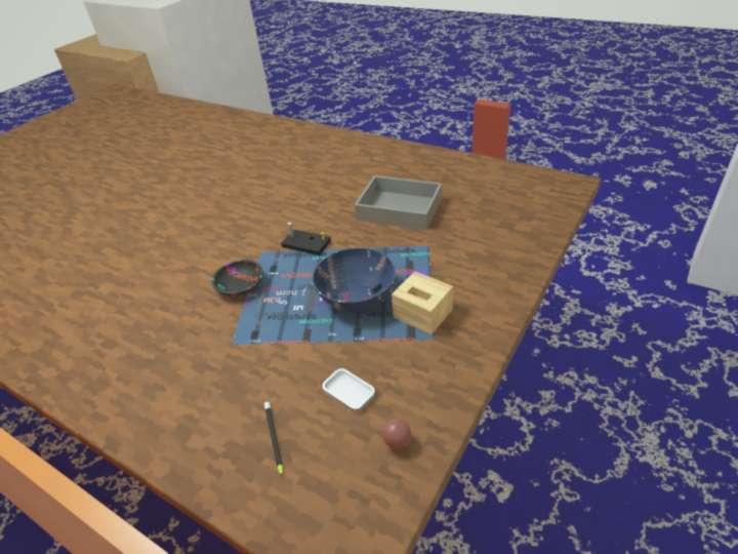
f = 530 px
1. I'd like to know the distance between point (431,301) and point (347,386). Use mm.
Approximately 192mm.
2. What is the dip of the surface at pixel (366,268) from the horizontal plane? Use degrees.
Approximately 50°.
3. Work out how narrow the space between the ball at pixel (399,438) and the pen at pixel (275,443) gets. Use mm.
Approximately 140mm.
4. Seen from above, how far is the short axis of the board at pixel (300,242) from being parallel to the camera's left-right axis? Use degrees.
Approximately 61°.
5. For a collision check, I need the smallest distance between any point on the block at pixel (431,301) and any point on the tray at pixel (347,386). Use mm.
Approximately 142mm.
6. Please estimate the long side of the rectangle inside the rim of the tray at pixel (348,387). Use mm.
Approximately 69mm.
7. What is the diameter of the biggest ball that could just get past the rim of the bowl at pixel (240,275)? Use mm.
Approximately 88mm.
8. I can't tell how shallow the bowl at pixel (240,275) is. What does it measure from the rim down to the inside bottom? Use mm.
Approximately 21mm.
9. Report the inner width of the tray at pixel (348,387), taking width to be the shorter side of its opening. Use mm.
Approximately 42mm.
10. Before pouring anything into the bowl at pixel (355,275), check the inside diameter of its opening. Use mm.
Approximately 142mm.
